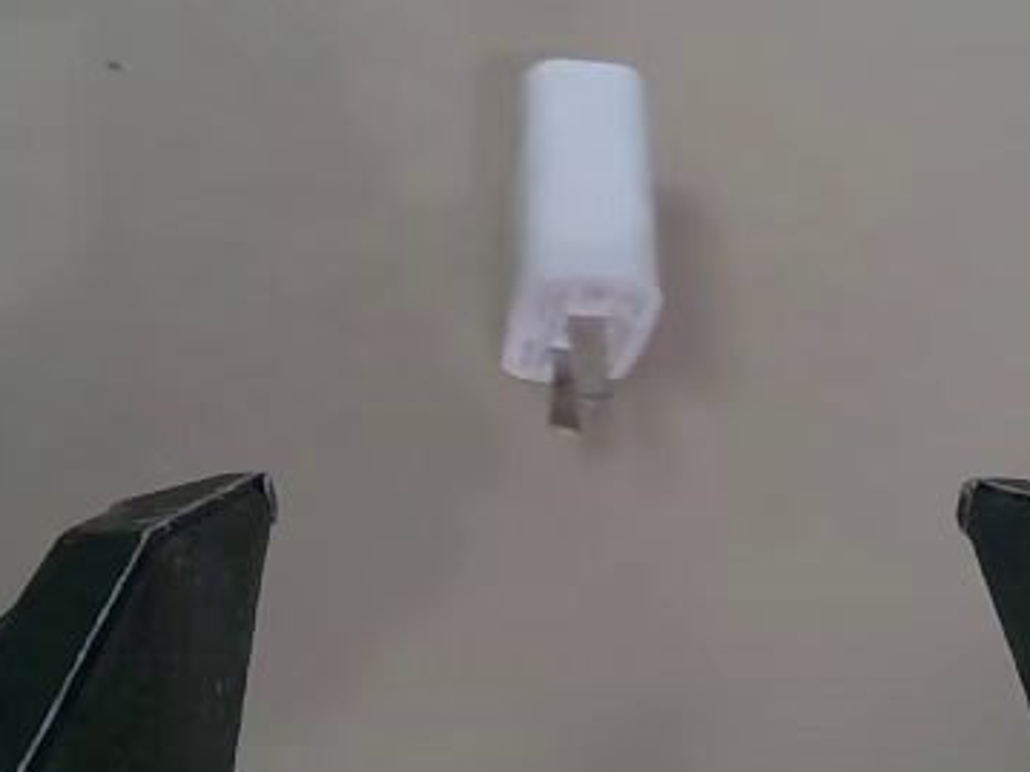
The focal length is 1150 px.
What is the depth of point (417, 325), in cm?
20.9
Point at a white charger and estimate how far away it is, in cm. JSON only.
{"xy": [586, 242], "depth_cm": 19.4}
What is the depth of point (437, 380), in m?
0.206
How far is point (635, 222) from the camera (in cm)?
19.9
